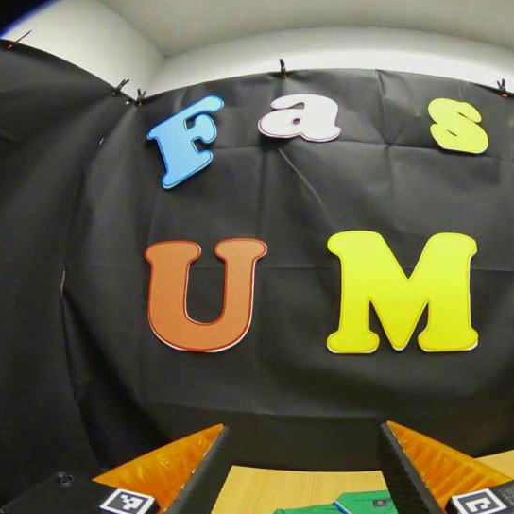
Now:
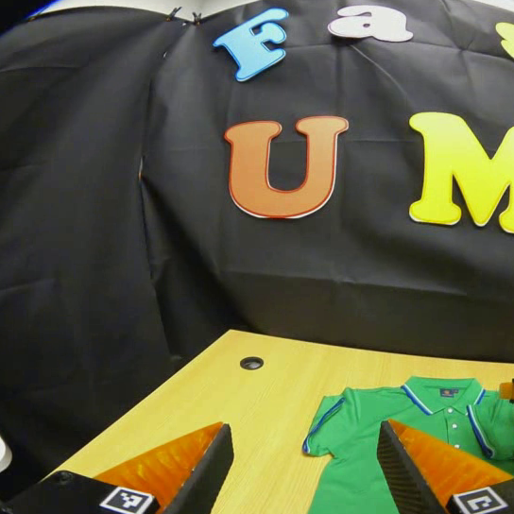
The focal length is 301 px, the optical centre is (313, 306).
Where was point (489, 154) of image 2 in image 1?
[407, 272]
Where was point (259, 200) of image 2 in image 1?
[177, 331]
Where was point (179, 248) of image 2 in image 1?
[100, 368]
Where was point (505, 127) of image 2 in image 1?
[425, 237]
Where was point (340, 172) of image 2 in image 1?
[257, 304]
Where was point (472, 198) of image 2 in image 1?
[390, 323]
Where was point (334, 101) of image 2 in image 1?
[255, 219]
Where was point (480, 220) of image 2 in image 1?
[398, 345]
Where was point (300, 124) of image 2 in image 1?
[220, 247]
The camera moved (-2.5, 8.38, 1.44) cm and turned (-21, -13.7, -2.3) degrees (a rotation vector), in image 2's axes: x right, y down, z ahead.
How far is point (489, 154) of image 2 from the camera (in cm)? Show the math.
In image 1: (407, 272)
Lens distortion: too large to triangulate
Estimated depth ≈ 47.2 cm
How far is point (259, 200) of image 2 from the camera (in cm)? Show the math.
In image 1: (177, 331)
Lens distortion: too large to triangulate
Estimated depth ≈ 66.4 cm
